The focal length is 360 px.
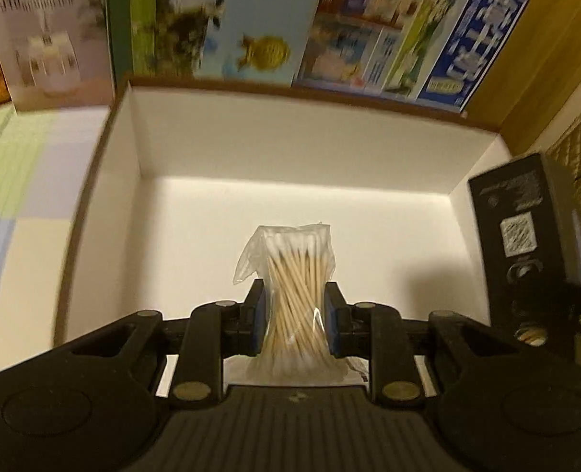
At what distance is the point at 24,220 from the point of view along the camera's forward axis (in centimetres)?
26.4

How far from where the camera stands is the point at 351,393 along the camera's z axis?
63 mm

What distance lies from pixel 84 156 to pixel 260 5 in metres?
0.231

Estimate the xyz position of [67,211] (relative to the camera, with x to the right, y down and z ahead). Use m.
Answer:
(-0.204, -0.018, 0.282)

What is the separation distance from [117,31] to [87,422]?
34.6 centimetres

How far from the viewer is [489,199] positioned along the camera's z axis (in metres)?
0.152

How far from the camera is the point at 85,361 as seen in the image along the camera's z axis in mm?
65

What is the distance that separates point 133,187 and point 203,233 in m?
0.074

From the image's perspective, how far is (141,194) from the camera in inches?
11.95

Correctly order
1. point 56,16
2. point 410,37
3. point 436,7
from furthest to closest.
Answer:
point 410,37 > point 436,7 > point 56,16

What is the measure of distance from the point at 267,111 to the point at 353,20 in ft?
0.652

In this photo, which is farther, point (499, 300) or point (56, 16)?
point (56, 16)

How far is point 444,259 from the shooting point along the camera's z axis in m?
0.346

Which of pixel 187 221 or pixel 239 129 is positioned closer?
pixel 239 129

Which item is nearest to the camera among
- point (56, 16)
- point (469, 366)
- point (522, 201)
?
point (469, 366)

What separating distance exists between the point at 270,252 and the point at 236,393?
88mm

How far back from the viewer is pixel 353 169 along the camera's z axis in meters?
0.337

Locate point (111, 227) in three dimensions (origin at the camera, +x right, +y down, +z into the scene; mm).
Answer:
(-122, -4, 224)

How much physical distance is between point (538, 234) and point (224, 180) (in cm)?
27.3

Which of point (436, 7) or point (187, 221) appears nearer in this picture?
point (187, 221)

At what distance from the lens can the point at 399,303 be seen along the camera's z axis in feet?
1.022

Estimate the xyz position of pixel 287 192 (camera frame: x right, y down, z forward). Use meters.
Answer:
(-0.003, -0.042, 0.344)

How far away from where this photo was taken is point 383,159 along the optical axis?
12.82 inches
